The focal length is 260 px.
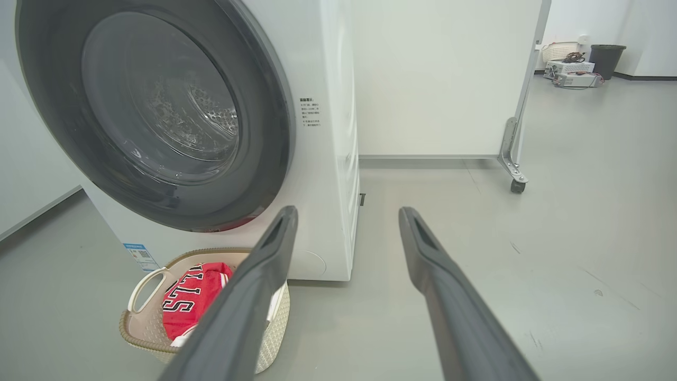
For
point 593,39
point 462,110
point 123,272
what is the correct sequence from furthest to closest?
point 593,39
point 462,110
point 123,272

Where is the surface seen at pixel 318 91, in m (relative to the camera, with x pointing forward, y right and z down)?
(0.385, -0.026, -0.145)

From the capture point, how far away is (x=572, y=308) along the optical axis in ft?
1.791

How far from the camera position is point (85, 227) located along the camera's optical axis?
0.949 meters

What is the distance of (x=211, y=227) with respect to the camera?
1.700 feet

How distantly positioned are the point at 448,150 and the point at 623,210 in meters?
0.585

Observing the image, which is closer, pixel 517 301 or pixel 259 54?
pixel 259 54

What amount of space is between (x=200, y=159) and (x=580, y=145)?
1578 millimetres

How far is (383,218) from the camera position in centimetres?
86.3

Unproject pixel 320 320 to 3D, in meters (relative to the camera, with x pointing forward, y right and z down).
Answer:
(0.578, -0.035, 0.292)

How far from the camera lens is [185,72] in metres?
0.438

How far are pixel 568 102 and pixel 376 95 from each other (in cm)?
167.0

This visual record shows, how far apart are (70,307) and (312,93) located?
85.3 centimetres

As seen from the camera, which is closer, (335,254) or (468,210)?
(335,254)

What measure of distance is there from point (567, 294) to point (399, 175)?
0.653 metres

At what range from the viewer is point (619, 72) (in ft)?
7.175

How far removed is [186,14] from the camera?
34.8 centimetres

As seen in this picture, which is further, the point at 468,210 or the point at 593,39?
the point at 593,39

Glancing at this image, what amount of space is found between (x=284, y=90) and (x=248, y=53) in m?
0.065

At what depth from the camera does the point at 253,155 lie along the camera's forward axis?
0.424 metres

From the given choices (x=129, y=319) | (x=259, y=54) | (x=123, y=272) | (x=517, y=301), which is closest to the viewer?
(x=259, y=54)

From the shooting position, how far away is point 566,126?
4.539ft

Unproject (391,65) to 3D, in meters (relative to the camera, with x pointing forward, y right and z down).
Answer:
(0.892, 0.192, -0.425)
